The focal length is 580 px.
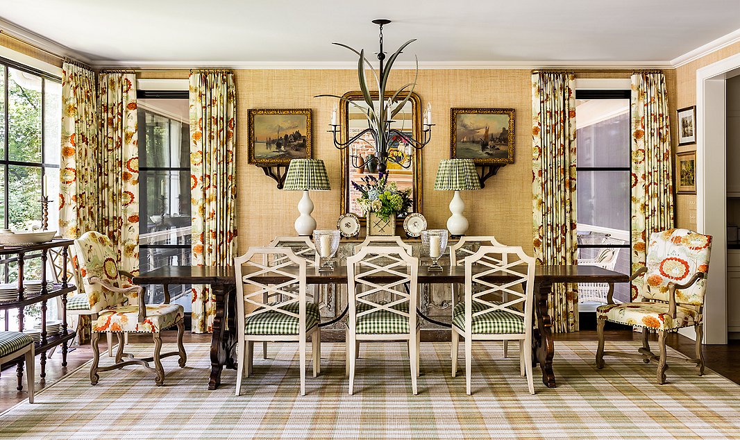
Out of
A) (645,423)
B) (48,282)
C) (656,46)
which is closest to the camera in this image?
(645,423)

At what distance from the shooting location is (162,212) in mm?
5980

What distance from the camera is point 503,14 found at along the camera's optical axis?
423cm

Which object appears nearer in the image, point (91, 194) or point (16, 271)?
point (16, 271)

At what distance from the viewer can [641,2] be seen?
13.0 ft

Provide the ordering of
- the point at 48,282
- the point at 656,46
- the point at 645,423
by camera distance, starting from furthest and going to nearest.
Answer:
1. the point at 656,46
2. the point at 48,282
3. the point at 645,423

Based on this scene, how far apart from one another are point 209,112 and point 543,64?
3.39 m

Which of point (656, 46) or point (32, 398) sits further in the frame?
point (656, 46)

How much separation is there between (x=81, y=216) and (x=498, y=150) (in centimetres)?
409

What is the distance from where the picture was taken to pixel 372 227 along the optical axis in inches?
220

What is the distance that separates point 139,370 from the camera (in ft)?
14.8

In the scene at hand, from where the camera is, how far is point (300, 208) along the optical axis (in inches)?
221

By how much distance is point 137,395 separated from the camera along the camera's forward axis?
3928 millimetres

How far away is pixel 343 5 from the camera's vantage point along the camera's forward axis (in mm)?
4020

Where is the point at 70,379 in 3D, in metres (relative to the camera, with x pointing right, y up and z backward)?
(-2.23, -1.19, -4.29)

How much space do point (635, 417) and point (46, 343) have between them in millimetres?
4131

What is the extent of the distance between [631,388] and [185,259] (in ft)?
14.2

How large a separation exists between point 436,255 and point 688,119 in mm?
3104

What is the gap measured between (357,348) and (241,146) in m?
2.46

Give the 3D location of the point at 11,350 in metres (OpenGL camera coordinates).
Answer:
(-2.18, -0.80, -3.51)

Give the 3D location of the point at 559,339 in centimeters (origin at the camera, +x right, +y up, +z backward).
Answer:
(183, -115, -555)

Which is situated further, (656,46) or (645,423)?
(656,46)

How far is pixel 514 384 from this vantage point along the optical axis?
4121 millimetres
